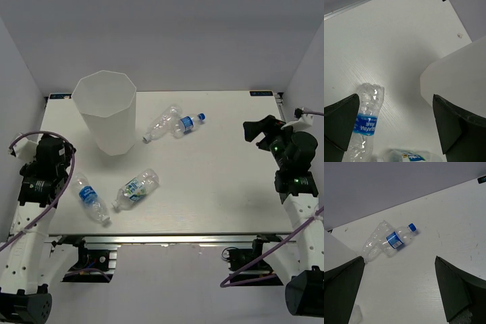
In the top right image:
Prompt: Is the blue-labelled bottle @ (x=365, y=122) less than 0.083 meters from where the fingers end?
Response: nope

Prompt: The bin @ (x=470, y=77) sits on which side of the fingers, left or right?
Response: right

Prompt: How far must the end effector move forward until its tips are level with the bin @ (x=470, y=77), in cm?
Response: 8.0

